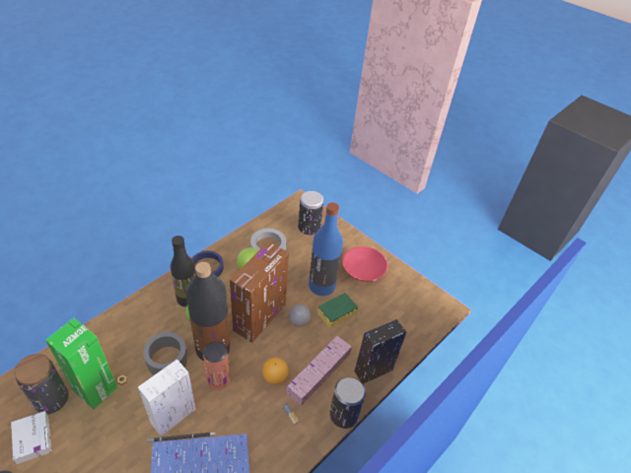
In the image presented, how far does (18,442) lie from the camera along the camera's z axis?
3.499 ft

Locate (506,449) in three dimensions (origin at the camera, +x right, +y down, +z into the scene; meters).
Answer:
(0.647, 0.727, 1.830)

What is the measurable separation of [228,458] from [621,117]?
1.997 metres

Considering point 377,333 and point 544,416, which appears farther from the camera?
point 544,416

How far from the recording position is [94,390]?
1123 mm

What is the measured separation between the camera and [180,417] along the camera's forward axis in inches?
45.23

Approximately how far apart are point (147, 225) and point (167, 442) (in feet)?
4.850

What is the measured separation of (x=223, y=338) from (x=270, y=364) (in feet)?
0.413

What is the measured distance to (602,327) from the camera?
87.54 inches

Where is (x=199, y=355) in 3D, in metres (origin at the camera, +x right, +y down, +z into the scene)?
(-0.283, 0.290, 1.257)

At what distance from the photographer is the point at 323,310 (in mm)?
1360

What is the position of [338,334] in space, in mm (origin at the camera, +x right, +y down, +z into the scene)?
(59, 253, 1353)

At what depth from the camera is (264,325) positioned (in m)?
1.335

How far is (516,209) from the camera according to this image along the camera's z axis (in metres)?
2.441

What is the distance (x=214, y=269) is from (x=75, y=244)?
1.158 meters

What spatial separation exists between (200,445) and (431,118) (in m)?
1.804

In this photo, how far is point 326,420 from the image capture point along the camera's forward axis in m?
1.193

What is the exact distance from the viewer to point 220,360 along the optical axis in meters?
1.127

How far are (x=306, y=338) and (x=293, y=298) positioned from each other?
131 mm
